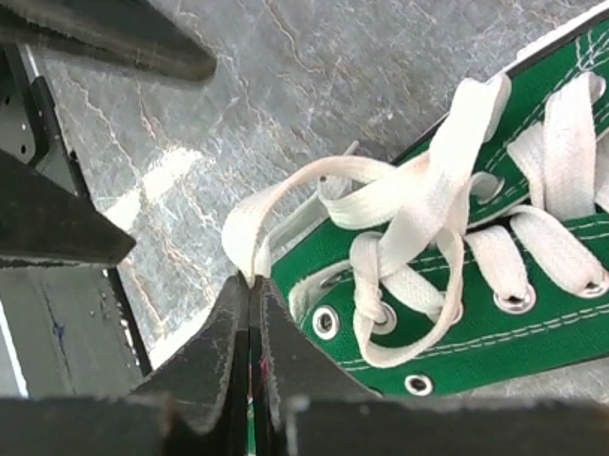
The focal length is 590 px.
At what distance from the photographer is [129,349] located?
0.32 m

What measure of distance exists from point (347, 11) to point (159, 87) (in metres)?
0.12

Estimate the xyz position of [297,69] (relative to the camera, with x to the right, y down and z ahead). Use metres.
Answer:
(-0.003, -0.068, 0.250)

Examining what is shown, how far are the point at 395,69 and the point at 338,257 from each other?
82 mm

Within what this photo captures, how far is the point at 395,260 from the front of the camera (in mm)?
151

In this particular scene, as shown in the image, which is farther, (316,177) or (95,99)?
(95,99)

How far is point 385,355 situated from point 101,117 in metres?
0.24

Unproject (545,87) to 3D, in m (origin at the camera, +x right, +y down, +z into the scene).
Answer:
(0.066, -0.039, 0.165)

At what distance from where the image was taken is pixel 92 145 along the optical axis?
337 millimetres

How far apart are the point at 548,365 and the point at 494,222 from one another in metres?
0.04

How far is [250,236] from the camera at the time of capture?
0.436ft

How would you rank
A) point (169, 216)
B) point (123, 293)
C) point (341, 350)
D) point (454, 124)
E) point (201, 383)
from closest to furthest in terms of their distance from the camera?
point (201, 383)
point (454, 124)
point (341, 350)
point (169, 216)
point (123, 293)

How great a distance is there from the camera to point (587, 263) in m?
0.14

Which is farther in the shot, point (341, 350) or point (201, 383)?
point (341, 350)

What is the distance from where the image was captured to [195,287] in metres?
0.29

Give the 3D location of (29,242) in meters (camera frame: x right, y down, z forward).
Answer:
(-0.078, 0.004, 0.161)

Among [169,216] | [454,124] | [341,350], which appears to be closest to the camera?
[454,124]

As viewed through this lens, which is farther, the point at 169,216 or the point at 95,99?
the point at 95,99

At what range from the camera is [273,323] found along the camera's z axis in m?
0.11

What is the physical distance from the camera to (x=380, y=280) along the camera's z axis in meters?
0.16

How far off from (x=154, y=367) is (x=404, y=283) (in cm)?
19.7

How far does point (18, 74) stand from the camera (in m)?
0.37

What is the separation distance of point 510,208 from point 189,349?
0.09 m
